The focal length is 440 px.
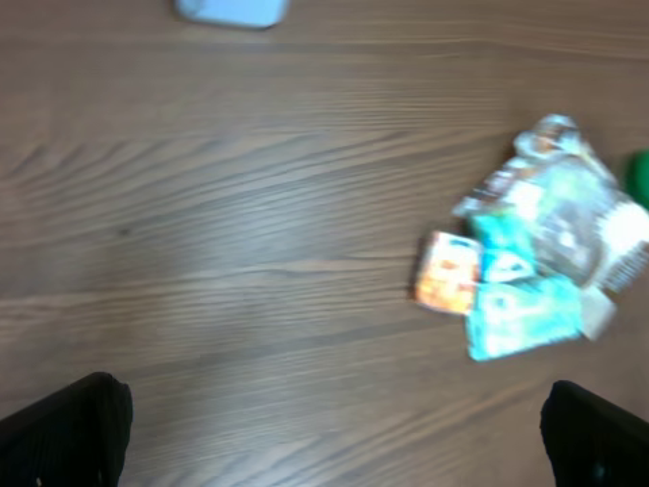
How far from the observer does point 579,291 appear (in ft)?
1.52

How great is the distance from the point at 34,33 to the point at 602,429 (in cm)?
46.4

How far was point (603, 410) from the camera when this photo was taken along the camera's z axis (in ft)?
0.25

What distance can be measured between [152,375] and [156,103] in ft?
0.78

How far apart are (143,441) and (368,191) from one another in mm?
301

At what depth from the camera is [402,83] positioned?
462 mm

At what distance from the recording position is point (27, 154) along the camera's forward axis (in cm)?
35.9

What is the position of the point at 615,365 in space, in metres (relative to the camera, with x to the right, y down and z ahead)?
(0.345, 0.145, 0.508)

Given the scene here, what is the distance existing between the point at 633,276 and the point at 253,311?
463 millimetres

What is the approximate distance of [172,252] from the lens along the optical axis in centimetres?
38.4

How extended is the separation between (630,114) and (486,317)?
348 millimetres

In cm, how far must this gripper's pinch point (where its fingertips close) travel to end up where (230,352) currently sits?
31.2

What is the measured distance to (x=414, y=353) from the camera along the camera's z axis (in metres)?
0.44

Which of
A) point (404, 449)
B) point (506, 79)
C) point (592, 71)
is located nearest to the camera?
point (404, 449)

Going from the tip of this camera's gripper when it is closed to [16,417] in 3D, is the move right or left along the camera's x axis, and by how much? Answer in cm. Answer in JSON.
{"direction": "left", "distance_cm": 5.1}

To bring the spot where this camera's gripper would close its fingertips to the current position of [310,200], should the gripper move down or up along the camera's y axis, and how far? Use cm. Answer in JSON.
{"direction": "up", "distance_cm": 7.5}

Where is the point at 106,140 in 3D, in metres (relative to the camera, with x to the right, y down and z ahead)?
(-0.187, -0.089, 0.377)

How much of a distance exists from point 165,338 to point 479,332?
11.97 inches

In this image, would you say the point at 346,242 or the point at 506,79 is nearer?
the point at 346,242

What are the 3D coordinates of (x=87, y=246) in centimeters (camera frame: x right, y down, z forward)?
(-19.7, 0.3, 36.5)

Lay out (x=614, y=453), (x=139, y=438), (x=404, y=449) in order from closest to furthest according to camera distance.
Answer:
(x=614, y=453)
(x=139, y=438)
(x=404, y=449)

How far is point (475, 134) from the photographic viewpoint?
18.96 inches

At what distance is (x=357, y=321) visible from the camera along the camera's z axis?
42.5 cm

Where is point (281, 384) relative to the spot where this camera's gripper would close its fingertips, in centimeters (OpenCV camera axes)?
(-3.9, 9.5, 30.4)

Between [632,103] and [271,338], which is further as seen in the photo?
[632,103]

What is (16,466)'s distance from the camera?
6.7 centimetres

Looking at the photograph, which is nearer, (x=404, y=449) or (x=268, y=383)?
(x=268, y=383)
